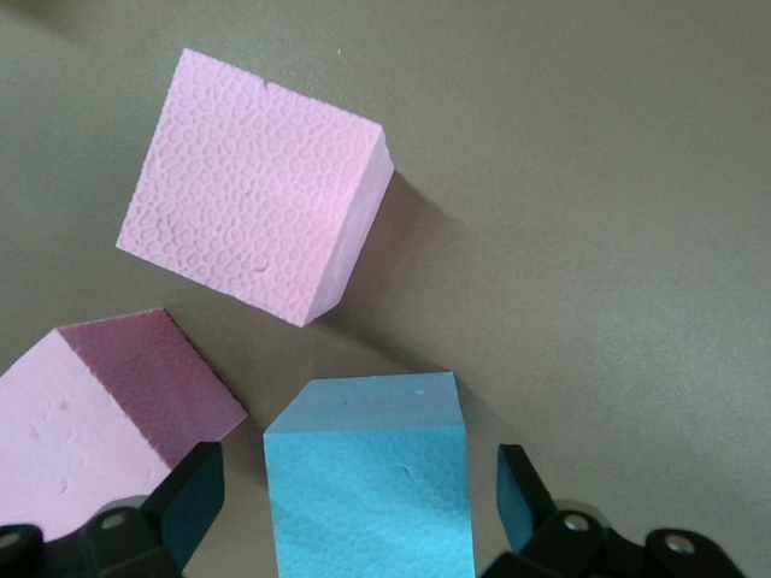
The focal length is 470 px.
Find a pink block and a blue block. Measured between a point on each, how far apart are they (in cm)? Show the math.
Pink block: at (263, 180), depth: about 13.0 cm
Blue block: at (365, 452), depth: about 13.1 cm
Gap in the image plane: about 8.1 cm
Depth gap = 13.1 - 13.0 = 0.1 cm
Distance = sqrt(gap in the image plane^2 + depth gap^2) = sqrt(8.1^2 + 0.1^2) = 8.1 cm
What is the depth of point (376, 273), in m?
0.191
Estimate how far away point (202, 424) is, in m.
0.170
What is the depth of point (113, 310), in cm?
20.4
